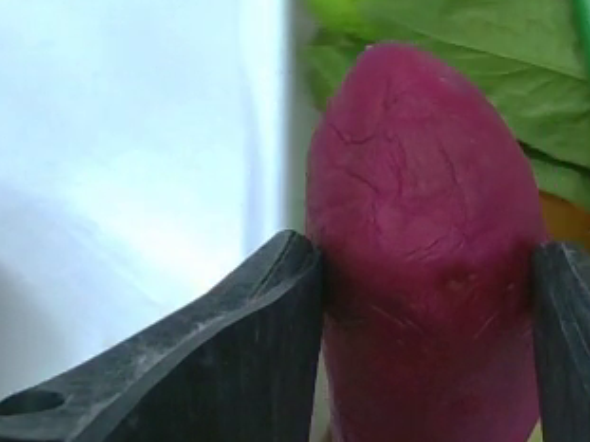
Question: Compute the depth of the point at (490, 359) in camera coordinates.
Answer: approximately 0.132 m

Question: please estimate depth for the point at (44, 353)
Answer: approximately 0.401 m

Question: Farther one, the point at (361, 156) or the point at (0, 92)?
Answer: the point at (0, 92)

Question: For this image, is the camera closer to the point at (29, 95) or not, when compared with the point at (401, 251)?
Answer: no

Question: If I'm looking through this camera, how far away is the point at (384, 298)?
Answer: approximately 0.129 m

Question: Any idea how far the point at (361, 156) is from the point at (490, 359)?
Answer: approximately 0.039 m

Question: how far the point at (401, 251) from the point at (29, 95)
Answer: approximately 0.348 m

